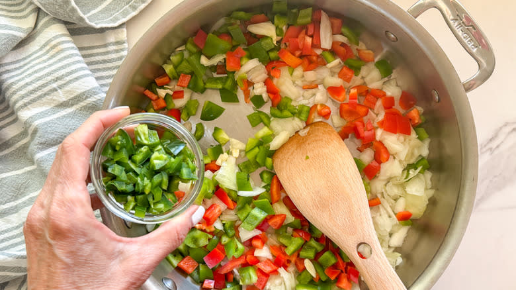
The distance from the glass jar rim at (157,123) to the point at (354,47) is 16.0cm.
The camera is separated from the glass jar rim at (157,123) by 38.7cm.
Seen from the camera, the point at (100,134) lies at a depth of 36.8cm.
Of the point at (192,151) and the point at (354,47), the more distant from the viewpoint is the point at (354,47).
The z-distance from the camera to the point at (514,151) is 45.5cm.
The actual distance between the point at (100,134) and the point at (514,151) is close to 29.8cm.
